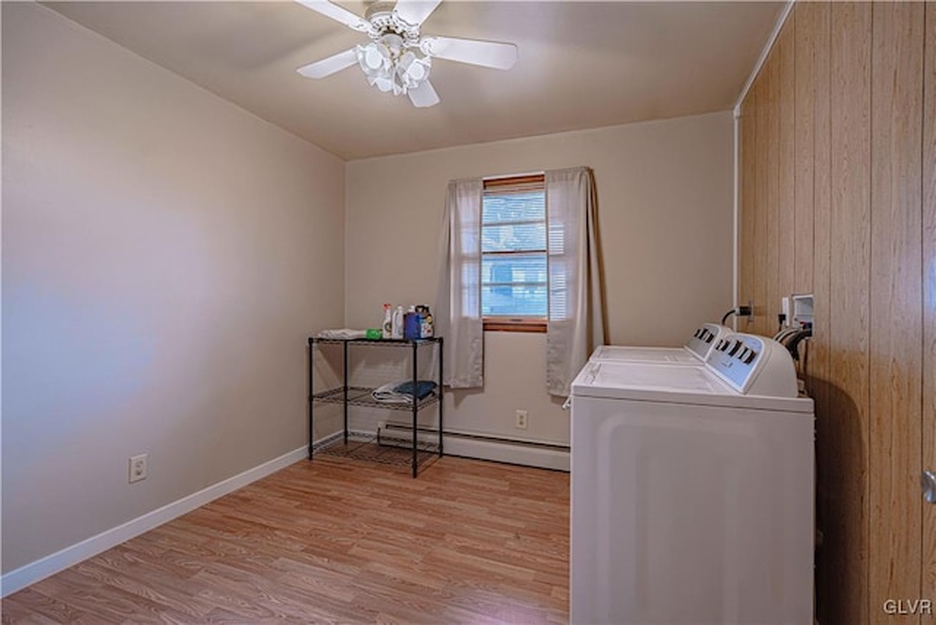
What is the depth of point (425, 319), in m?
2.89
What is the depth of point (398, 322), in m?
2.85
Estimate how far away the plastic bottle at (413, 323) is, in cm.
280.9
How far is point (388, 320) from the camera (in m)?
2.89
